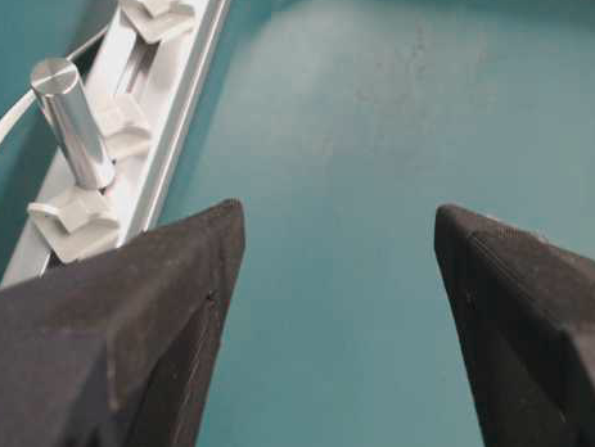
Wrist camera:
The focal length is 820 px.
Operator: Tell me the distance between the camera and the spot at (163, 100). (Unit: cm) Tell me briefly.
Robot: 26.3 cm, roughly.
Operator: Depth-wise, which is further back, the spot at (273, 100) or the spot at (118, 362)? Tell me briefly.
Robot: My answer is the spot at (273, 100).
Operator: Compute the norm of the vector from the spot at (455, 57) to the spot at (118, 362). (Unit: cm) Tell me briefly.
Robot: Best guess: 24.5 cm.
